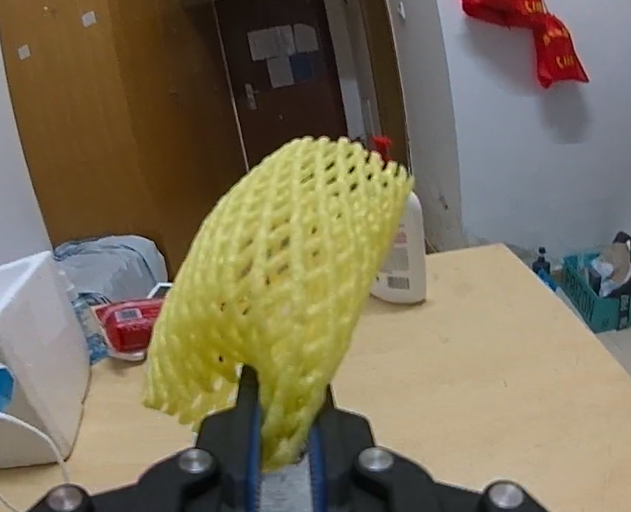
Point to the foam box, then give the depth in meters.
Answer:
[17,323], 0.310 meters

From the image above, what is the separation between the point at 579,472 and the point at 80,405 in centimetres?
48.2

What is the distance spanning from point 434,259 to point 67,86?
1.676m

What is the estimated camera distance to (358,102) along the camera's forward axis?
395.3cm

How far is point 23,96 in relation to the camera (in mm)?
1491

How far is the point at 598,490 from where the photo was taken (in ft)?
0.738

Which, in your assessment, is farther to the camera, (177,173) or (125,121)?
(177,173)

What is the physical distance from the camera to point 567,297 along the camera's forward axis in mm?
1686

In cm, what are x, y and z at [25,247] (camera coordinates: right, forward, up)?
(-126.1, 155.8, 4.5)

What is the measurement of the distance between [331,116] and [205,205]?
1996 mm

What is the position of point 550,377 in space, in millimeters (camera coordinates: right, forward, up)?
(223, 347, -112)

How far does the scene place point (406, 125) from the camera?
230.9 cm

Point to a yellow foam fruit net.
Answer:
(282, 281)

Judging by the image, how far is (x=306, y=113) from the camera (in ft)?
13.078

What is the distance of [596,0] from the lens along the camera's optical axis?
128.5 centimetres

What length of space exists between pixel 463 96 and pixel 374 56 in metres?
1.543

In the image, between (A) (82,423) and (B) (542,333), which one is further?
(B) (542,333)

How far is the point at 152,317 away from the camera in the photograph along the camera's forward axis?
0.483 metres

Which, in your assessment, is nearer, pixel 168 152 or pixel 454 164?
pixel 454 164
